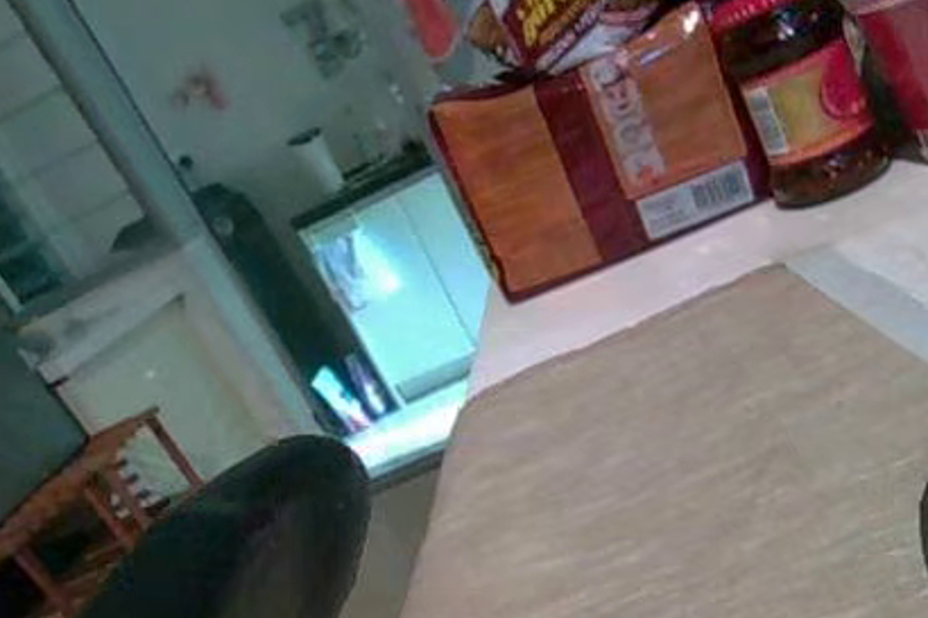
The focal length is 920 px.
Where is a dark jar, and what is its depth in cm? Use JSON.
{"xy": [786, 57], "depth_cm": 43.8}
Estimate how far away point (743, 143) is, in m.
0.500
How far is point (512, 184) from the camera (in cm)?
51.5
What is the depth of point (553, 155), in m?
0.506
